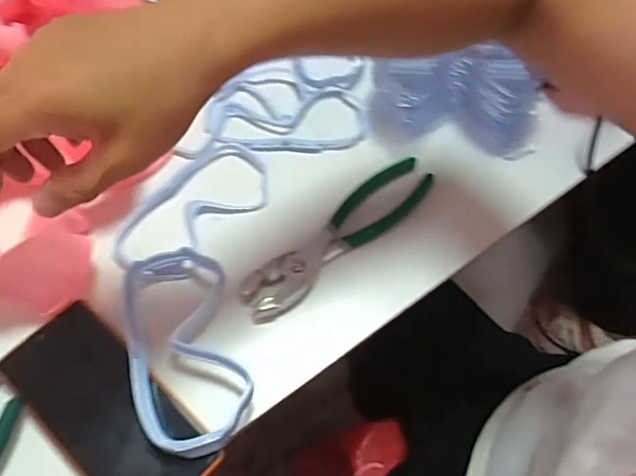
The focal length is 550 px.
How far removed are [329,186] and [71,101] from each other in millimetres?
283

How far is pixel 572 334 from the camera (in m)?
1.228

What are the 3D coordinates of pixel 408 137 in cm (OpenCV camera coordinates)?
(8.3, -9.3, 51.9)

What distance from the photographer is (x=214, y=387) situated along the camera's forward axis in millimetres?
399

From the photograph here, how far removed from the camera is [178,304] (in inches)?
16.66

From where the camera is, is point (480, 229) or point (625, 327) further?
point (625, 327)

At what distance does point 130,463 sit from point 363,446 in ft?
1.225

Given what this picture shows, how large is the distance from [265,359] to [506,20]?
27.6cm

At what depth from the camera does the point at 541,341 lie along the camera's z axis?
124.8cm

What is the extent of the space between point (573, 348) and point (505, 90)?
92.3 centimetres

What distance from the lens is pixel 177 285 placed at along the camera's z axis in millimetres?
435

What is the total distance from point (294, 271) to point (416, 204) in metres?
0.128

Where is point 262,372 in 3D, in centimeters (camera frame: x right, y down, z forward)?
(-4.1, 9.9, 40.6)

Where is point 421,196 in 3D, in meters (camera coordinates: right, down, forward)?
(0.091, -0.036, 0.492)

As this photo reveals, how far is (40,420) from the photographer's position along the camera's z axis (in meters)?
0.377

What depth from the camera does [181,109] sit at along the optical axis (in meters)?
0.255

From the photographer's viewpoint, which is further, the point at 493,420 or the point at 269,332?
the point at 493,420

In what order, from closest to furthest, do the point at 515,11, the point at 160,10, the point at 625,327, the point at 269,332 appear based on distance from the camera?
the point at 160,10 < the point at 515,11 < the point at 269,332 < the point at 625,327

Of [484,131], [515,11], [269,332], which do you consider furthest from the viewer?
[484,131]

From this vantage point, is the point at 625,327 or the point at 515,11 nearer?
the point at 515,11

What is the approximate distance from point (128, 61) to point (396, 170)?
303mm

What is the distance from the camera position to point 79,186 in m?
0.261

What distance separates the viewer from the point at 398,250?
46.7 centimetres
